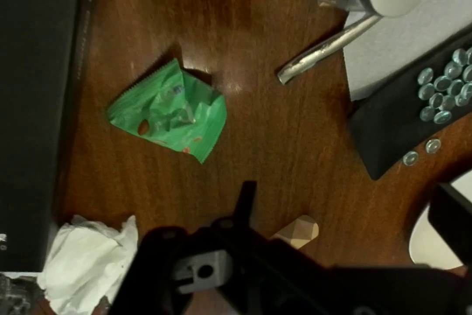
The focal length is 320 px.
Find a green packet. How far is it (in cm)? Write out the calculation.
Pixel: (171, 102)
Edge pixels: (133, 86), (221, 129)
Span in the image = sqrt((221 - 133)**2 + (129 - 86)**2) = 98 px
Actual span ~ 8.1 cm
Distance from the camera = focal length * actual span / span in the image = 320 * 8.1 / 98 = 26.4 cm
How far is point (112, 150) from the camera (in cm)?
30.0
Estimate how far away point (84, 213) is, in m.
0.327
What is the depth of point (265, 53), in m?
0.291
